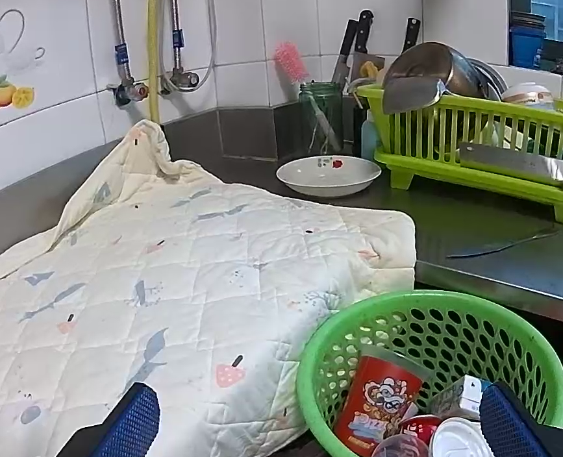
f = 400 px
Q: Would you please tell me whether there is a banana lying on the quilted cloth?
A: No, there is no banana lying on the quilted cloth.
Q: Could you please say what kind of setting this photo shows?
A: It shows a kitchen counter area with a tiled wall behind it.
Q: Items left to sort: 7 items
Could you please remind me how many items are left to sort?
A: 7 items are left.
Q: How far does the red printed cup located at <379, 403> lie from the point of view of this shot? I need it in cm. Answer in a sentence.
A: I'd estimate 37.4 centimeters.
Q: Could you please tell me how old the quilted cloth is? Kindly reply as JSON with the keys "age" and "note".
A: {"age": null, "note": "The photo can't show how old the quilted cloth is."}
